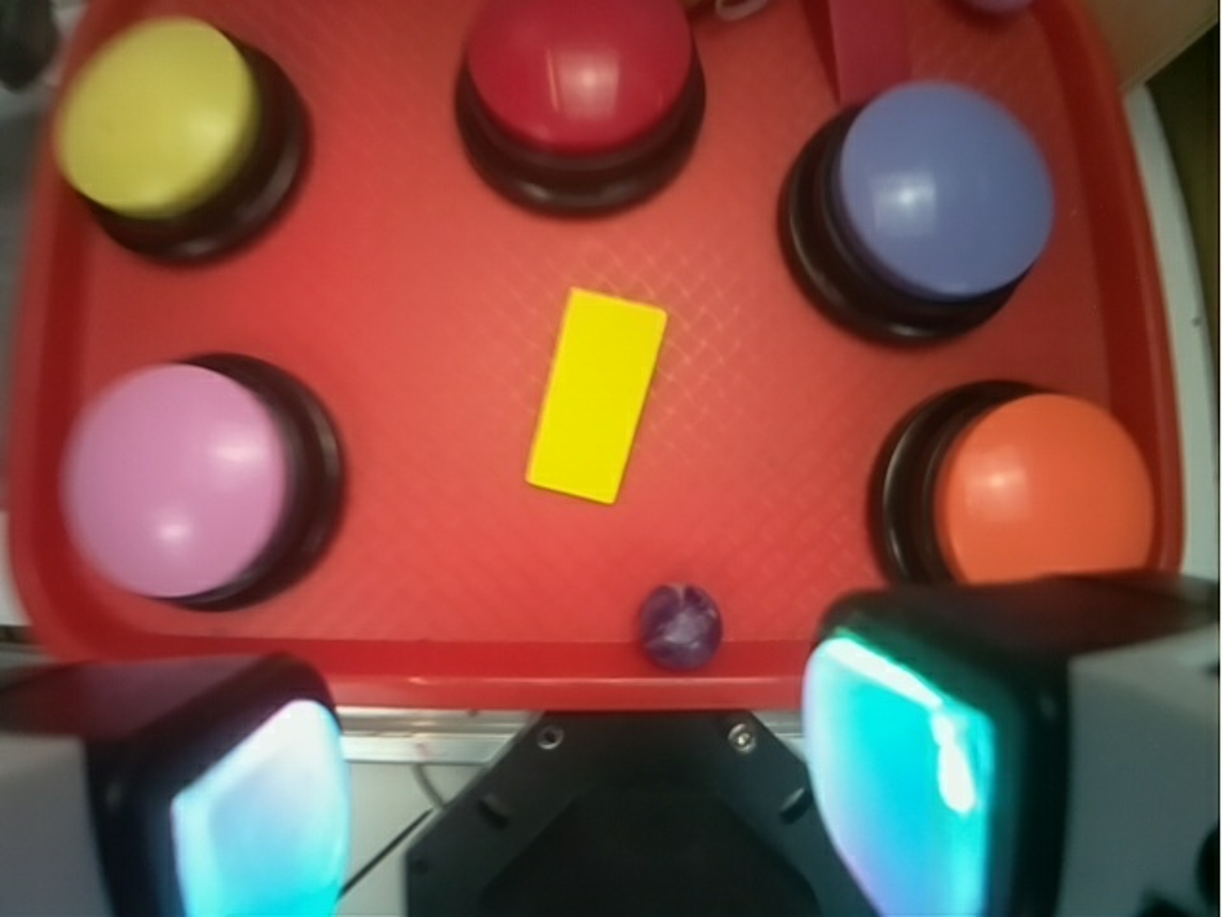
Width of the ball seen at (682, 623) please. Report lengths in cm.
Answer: 2.4
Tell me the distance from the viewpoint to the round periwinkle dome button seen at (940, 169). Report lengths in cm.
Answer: 18.2
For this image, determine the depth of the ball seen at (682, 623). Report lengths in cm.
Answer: 18.5
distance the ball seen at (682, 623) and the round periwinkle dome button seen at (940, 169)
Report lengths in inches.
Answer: 6.2
